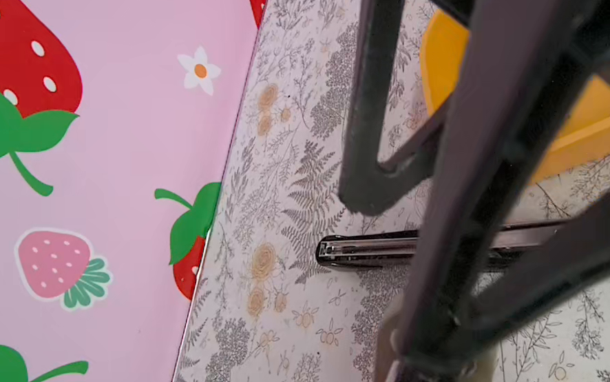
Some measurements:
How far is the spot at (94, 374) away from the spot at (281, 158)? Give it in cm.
29.9 cm
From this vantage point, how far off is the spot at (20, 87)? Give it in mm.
551 mm
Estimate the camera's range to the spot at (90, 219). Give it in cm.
58.6 cm
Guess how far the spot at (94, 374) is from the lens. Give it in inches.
22.8 in
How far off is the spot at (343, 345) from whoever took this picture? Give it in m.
0.427 m
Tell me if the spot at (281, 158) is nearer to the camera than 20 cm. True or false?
false
